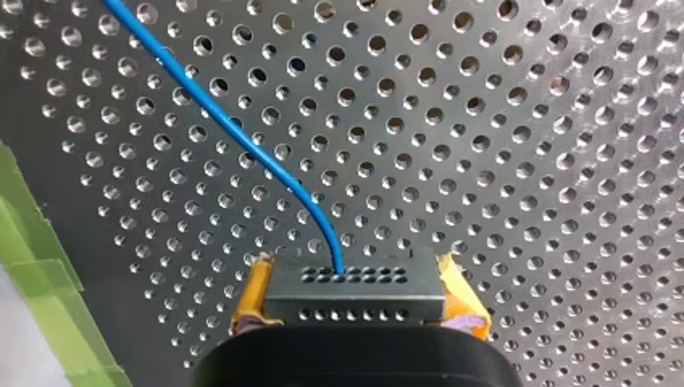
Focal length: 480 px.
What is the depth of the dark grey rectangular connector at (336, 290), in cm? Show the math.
Actual size ~ 4.0 cm
Edge pixels: (268, 291), (442, 289)
Apparent size = sqrt((442 - 268)**2 + (291 - 289)**2) = 174 px
Distance from the camera = focal length * actual size / apparent size = 480 * 4.0 / 174 = 11.0 cm
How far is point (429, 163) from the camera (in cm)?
25.6
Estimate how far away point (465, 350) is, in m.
0.08
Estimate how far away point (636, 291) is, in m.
0.29
